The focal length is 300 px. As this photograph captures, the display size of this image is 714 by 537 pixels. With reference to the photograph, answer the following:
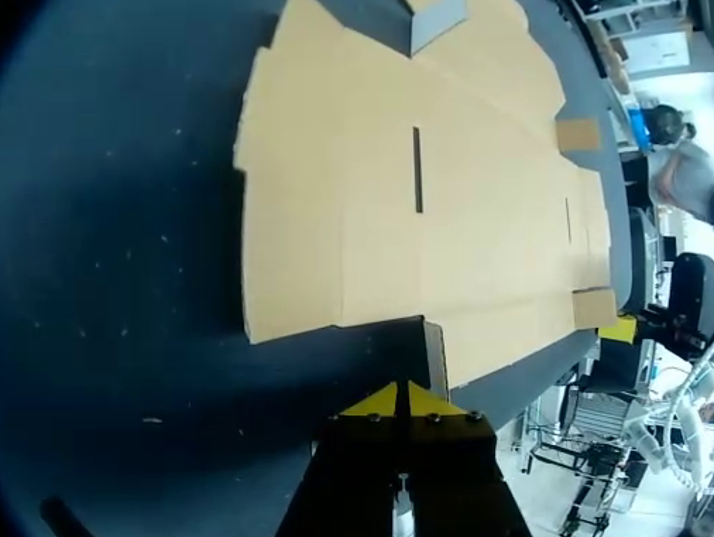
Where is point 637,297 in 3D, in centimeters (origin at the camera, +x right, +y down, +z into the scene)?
(100.8, 9.5, 71.8)

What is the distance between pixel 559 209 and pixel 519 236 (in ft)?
0.291

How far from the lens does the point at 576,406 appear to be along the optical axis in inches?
49.71

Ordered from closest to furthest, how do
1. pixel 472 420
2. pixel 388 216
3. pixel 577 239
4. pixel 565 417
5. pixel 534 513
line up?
pixel 472 420
pixel 388 216
pixel 577 239
pixel 565 417
pixel 534 513

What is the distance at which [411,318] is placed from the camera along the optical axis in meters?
0.130

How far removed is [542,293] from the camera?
197 mm

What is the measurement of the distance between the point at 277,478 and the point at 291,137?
5.22 inches

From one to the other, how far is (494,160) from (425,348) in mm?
127

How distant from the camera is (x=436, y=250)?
14.0cm

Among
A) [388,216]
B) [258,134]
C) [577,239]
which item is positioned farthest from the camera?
[577,239]

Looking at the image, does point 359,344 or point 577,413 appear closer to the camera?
point 359,344

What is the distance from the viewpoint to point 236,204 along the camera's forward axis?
94 mm

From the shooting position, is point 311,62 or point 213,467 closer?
point 213,467

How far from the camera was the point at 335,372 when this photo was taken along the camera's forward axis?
0.111 m

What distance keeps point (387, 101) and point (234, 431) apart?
0.155 meters

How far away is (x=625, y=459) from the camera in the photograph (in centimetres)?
93.7

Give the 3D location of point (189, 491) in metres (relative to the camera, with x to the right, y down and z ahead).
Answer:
(-0.069, 0.082, 0.076)

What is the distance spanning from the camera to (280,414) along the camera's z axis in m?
0.099

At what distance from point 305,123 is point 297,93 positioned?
15mm

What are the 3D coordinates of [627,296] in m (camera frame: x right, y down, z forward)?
(0.561, 0.052, 0.430)

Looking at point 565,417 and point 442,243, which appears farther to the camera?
point 565,417

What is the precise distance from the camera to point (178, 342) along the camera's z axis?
8.3cm
